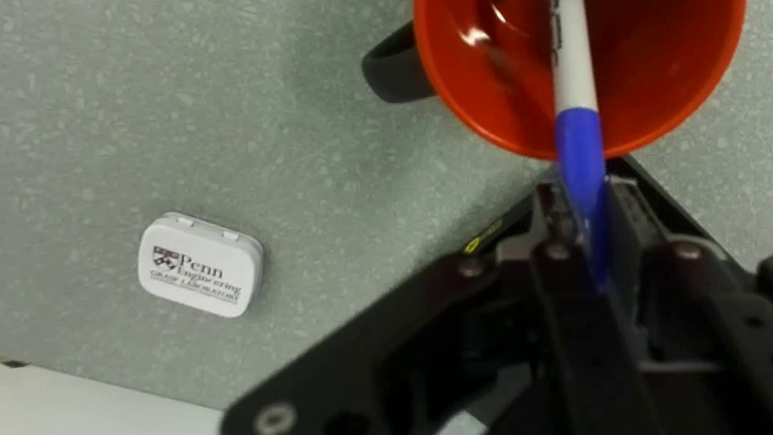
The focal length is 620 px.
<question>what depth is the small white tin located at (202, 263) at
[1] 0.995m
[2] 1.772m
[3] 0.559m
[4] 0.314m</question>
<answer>4</answer>
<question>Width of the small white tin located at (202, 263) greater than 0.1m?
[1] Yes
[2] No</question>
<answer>2</answer>
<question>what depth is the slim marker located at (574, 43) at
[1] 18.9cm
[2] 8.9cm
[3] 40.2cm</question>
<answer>1</answer>
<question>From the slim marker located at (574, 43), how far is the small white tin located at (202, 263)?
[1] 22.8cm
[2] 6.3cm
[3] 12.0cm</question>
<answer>1</answer>
